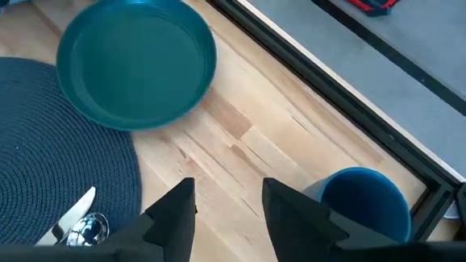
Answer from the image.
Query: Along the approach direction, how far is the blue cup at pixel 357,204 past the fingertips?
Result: About 14.6 centimeters along the axis.
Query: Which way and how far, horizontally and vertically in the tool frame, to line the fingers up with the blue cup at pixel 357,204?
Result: The gripper should go 15.2 centimeters to the right and 10.2 centimeters down.
